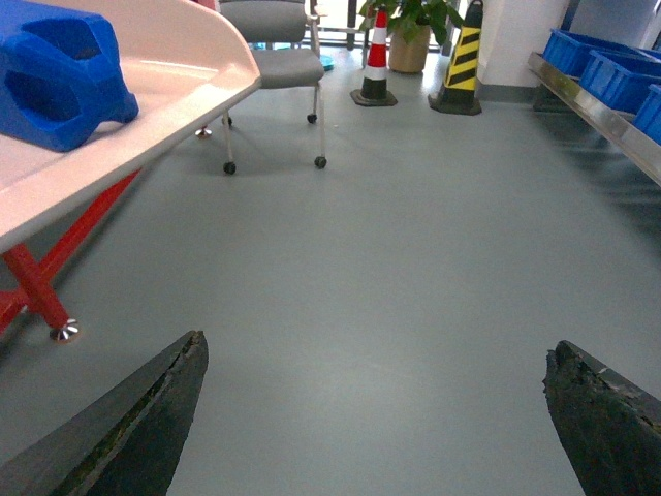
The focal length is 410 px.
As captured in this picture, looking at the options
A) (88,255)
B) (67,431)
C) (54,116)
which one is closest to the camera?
(67,431)

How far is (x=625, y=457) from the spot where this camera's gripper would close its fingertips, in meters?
0.052

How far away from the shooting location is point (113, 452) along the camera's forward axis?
0.214ft

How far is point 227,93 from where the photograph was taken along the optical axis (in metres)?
0.244

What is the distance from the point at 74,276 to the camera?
1.439 m

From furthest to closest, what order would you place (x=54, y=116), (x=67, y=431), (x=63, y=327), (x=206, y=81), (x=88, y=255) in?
(x=88, y=255), (x=63, y=327), (x=206, y=81), (x=54, y=116), (x=67, y=431)

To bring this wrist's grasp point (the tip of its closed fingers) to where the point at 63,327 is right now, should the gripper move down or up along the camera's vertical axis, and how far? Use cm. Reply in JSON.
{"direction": "down", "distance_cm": 18.5}

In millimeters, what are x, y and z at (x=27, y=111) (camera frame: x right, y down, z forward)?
(-135, -64, 181)

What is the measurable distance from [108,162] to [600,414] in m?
0.201

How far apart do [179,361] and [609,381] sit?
88 millimetres

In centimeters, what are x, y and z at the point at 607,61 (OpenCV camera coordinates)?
(127.8, -92.4, 194.3)

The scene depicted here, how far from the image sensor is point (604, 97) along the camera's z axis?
1938 millimetres

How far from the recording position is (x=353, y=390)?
1.158m

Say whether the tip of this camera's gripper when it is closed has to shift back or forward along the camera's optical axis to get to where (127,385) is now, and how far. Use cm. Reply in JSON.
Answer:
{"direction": "back", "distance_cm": 2.3}

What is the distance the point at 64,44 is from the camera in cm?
18.0

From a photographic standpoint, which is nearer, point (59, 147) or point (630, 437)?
point (630, 437)

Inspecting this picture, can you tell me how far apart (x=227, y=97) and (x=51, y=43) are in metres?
0.087

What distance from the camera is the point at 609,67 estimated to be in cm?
192.2

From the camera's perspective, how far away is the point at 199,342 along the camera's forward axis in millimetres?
95

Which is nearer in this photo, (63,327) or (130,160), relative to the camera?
(130,160)

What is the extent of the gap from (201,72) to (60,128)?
4.17 inches

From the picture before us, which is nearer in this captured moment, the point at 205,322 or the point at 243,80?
the point at 243,80

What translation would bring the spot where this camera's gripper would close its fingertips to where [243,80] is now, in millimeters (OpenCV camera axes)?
(-66, -131, 152)

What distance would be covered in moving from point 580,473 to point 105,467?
0.090 metres

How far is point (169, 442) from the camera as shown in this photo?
83 millimetres

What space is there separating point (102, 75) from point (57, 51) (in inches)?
0.73

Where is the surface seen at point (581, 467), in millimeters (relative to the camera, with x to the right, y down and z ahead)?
(51, 44, 85)
